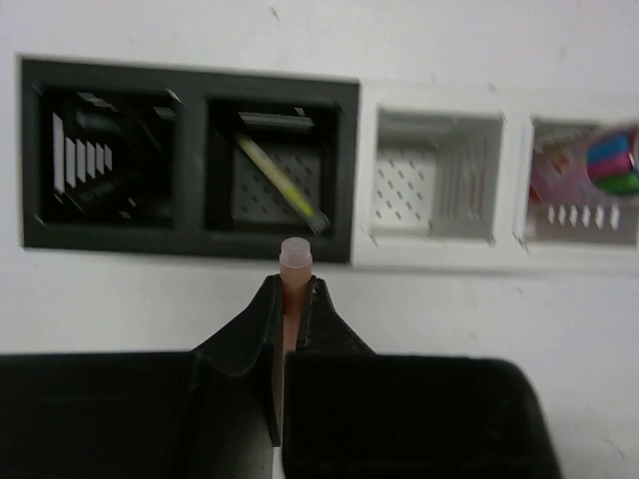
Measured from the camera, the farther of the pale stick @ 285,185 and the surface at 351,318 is the surface at 351,318.
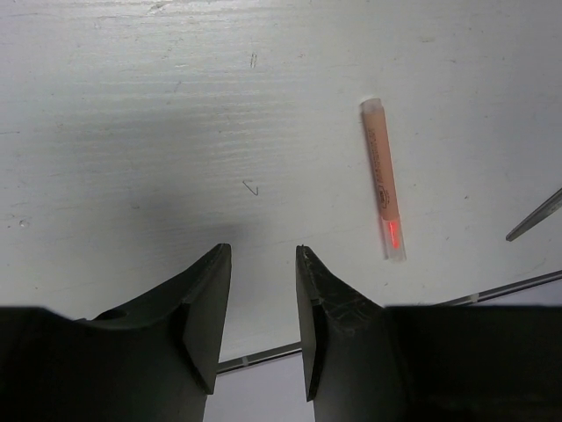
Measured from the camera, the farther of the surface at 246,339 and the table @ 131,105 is the surface at 246,339.
